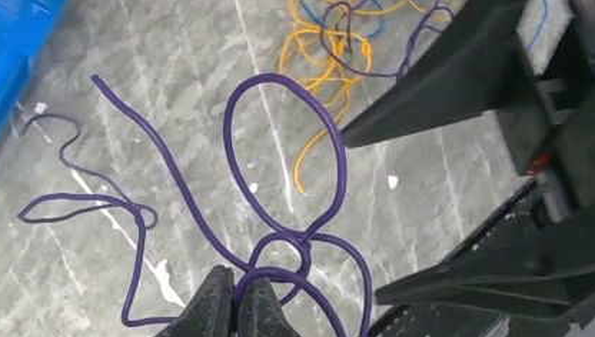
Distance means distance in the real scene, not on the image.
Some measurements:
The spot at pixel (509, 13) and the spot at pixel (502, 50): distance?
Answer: 2.4cm
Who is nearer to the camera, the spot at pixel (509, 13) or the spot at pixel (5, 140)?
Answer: the spot at pixel (509, 13)
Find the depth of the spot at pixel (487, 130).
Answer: 48.6cm
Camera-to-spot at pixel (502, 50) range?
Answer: 26.3cm
